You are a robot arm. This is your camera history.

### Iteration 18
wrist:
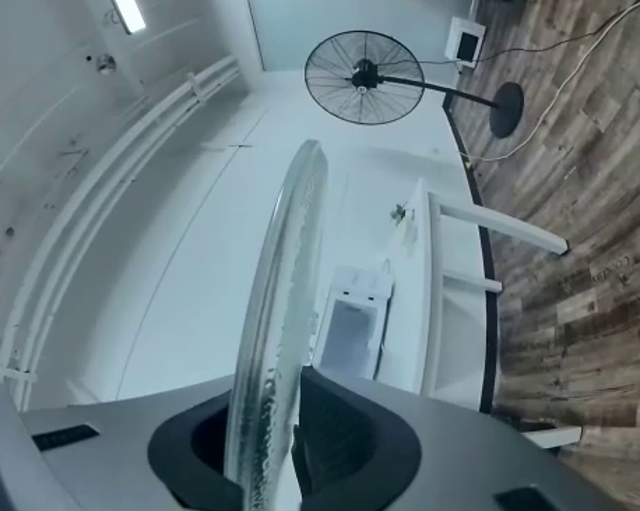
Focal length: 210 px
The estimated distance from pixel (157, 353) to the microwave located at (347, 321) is 113 centimeters.
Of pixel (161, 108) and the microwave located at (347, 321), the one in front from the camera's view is the microwave located at (347, 321).
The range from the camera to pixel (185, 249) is 130 centimeters.
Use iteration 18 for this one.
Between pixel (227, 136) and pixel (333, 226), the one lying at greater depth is pixel (227, 136).
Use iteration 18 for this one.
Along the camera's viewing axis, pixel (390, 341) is 72 centimeters out.

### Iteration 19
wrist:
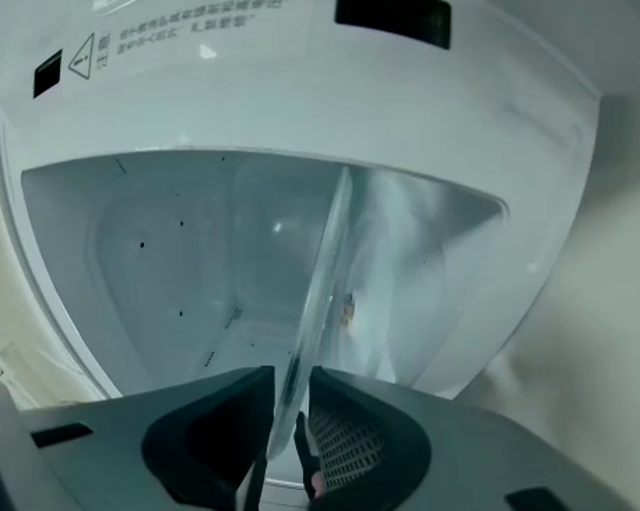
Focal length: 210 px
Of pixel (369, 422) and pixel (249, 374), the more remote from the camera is pixel (249, 374).
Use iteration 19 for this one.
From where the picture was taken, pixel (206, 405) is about 5 centimeters away.
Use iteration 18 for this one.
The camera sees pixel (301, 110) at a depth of 210 centimeters.

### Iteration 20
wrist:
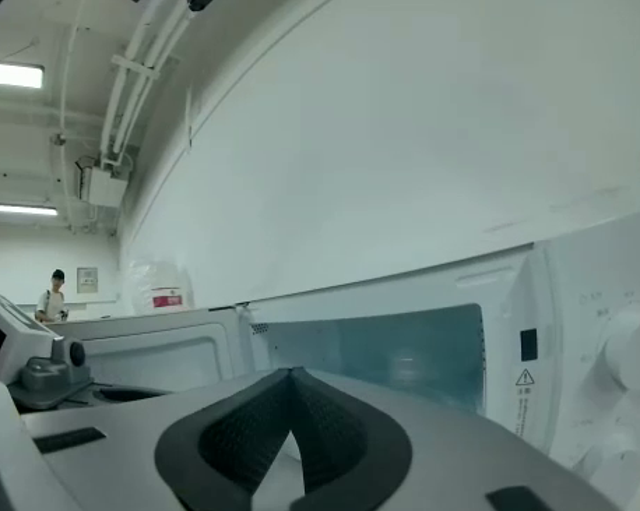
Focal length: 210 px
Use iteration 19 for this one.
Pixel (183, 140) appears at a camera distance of 4 centimeters.
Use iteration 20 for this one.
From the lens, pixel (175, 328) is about 23 centimeters away.
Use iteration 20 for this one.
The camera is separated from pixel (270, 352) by 32 centimeters.
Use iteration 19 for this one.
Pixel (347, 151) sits 4 centimeters from the camera.
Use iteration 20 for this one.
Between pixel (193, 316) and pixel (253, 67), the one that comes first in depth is pixel (193, 316).
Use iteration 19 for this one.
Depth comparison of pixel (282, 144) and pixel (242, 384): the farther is pixel (242, 384).
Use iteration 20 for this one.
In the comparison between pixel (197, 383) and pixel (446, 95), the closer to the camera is pixel (197, 383).
